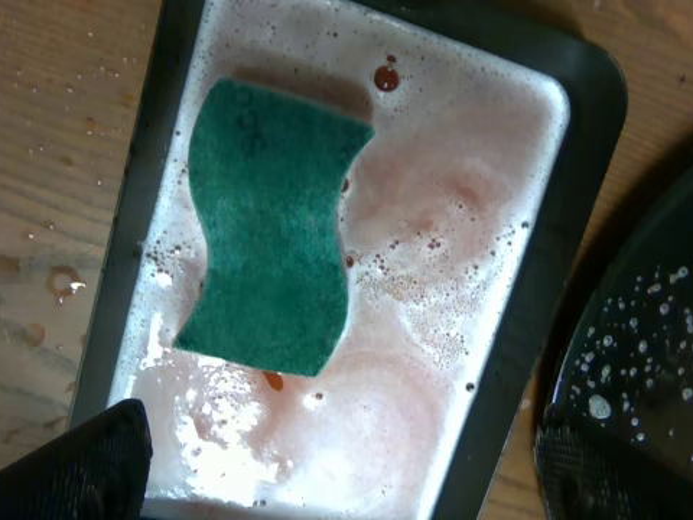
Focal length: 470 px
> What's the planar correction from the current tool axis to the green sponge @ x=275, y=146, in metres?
Move the gripper 0.029 metres to the left and 0.028 metres up.
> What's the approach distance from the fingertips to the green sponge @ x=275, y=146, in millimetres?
Roughly 131 millimetres.
